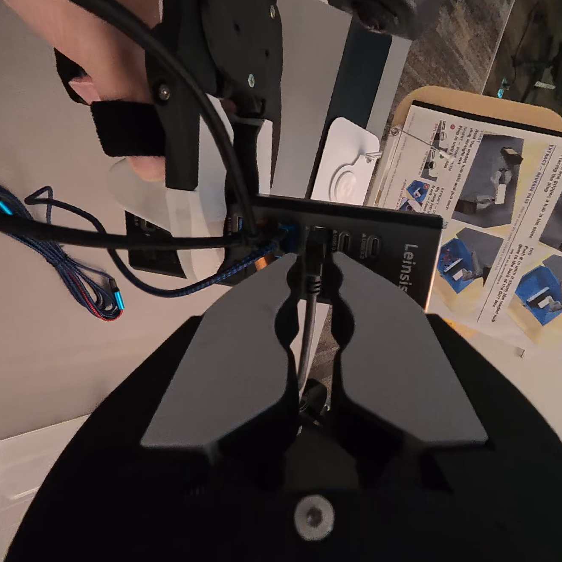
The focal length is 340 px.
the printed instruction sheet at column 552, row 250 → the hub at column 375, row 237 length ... 423 mm
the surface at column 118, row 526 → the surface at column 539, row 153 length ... 557 mm
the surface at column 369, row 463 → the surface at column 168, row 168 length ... 133 mm
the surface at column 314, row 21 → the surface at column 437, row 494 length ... 601 mm
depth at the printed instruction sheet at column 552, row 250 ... 425 mm
